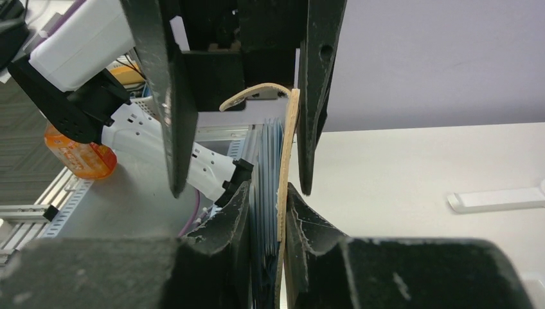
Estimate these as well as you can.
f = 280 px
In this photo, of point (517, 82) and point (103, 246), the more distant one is point (517, 82).
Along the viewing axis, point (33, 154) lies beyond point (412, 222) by 1.69 m.
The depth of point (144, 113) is 0.42 m.
